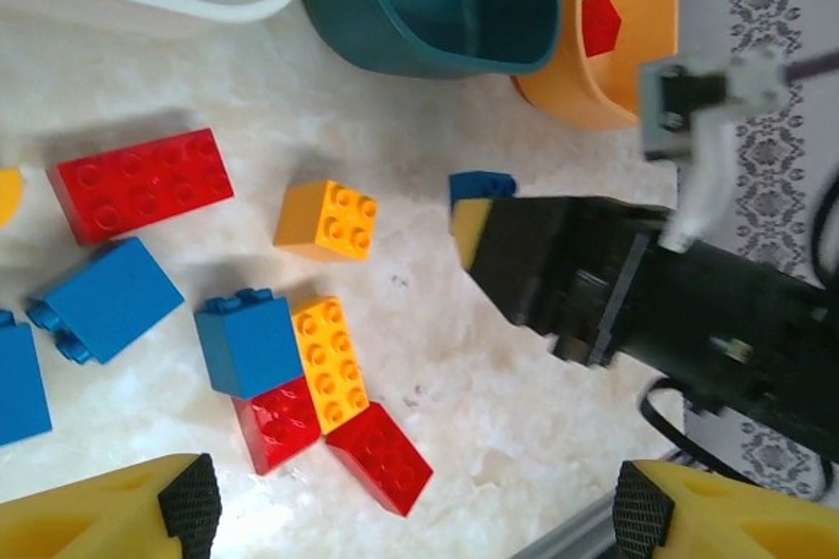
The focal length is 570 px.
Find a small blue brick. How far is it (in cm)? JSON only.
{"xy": [114, 295], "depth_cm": 20.8}
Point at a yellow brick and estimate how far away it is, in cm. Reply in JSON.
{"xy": [327, 221], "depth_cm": 26.5}
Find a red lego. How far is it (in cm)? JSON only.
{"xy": [119, 192], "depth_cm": 22.0}
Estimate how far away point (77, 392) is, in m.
0.227
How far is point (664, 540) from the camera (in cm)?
7.8
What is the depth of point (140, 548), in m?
0.070
